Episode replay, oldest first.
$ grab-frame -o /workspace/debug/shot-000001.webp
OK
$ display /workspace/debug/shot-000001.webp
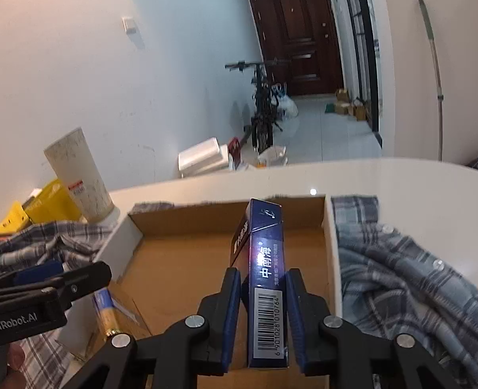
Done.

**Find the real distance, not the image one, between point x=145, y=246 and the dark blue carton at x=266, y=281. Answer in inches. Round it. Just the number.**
9

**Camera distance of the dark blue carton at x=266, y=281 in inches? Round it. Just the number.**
4

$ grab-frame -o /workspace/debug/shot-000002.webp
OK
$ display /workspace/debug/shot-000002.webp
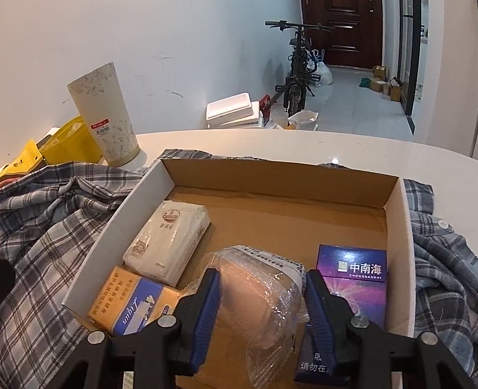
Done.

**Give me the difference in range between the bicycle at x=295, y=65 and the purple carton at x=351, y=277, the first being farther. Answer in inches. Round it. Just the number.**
76

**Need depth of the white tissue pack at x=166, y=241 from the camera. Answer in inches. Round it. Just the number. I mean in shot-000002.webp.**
8

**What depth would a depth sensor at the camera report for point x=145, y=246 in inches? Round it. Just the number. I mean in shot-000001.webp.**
11

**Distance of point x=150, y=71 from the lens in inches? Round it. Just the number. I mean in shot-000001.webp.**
46

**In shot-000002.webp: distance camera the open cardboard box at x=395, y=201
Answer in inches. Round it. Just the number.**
7

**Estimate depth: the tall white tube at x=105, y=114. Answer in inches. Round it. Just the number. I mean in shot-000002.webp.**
13

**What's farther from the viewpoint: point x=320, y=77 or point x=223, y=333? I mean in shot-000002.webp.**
point x=320, y=77

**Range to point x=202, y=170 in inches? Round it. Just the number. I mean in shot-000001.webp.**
53

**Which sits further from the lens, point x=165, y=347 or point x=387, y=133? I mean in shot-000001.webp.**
point x=387, y=133

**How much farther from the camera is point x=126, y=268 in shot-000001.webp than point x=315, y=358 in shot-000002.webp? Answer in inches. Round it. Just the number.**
6

